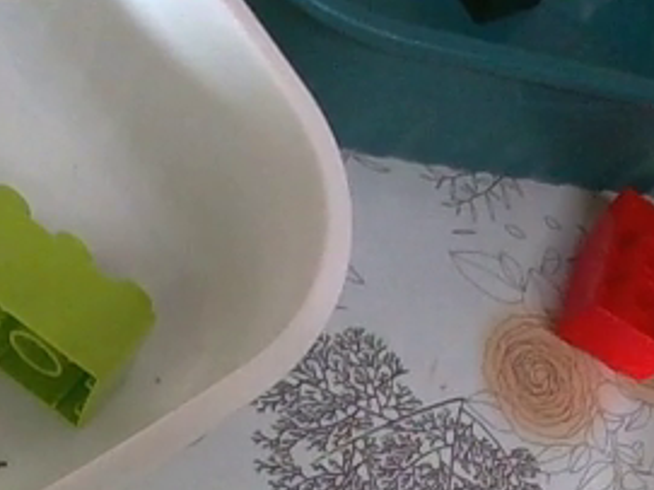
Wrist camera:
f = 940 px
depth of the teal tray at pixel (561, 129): 262 mm
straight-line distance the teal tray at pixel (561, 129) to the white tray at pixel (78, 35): 128 mm
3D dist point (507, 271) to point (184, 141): 109 mm
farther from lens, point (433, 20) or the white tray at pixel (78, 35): point (433, 20)
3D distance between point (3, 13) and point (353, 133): 94 mm
